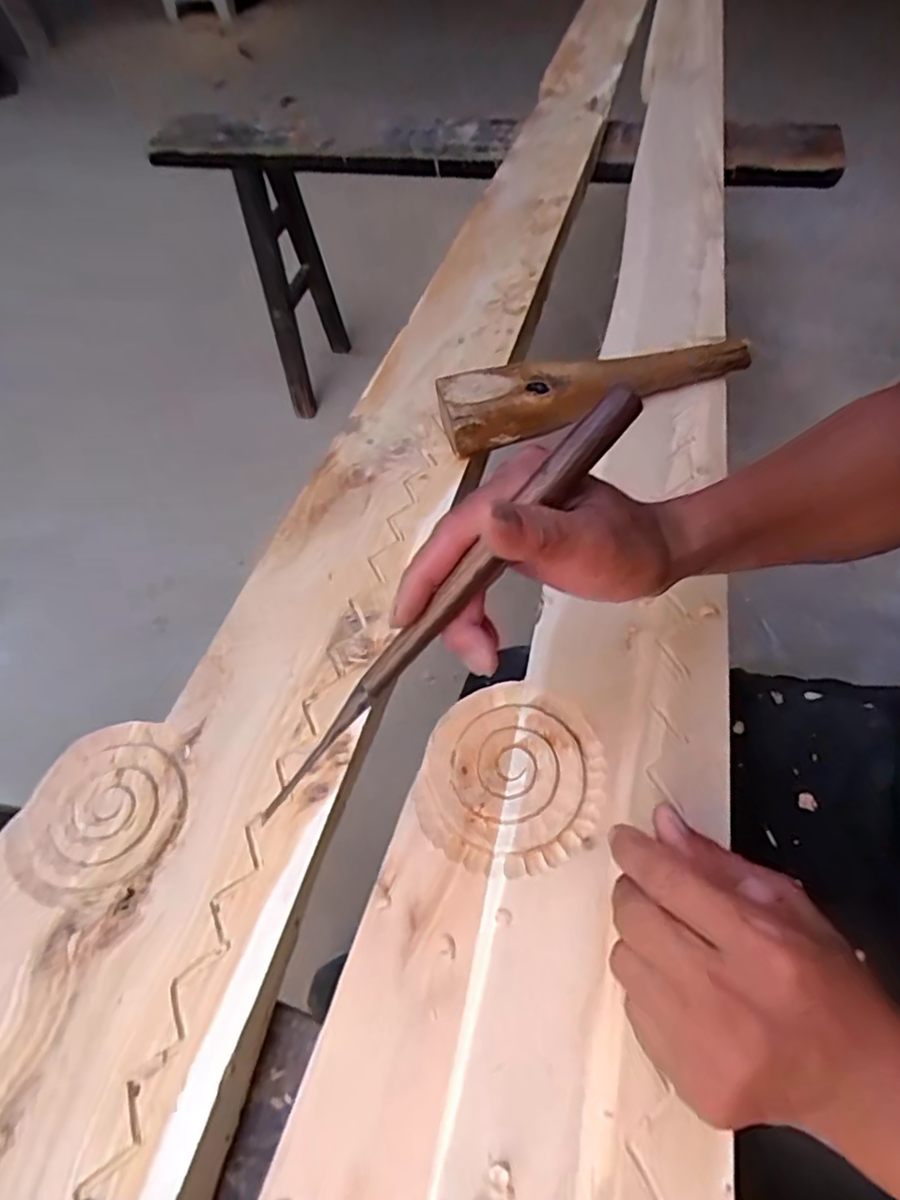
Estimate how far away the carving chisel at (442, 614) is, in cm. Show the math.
Edges: (630, 390), (265, 822)
True span ≈ 25.2 cm
Span in the image = √((630 - 265)² + (822 - 390)²) = 566 px
Focal length ≈ 640 px
Distance from the camera = focal length × true span / span in the image = 640 × 25.2 / 566 = 28.5 cm
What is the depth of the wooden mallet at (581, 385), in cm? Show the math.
Edges: (443, 428), (747, 343)
True span ≈ 27.4 cm
Span in the image = √((747 - 443)² + (428 - 343)²) = 316 px
Distance from the camera = focal length × true span / span in the image = 640 × 27.4 / 316 = 55.5 cm
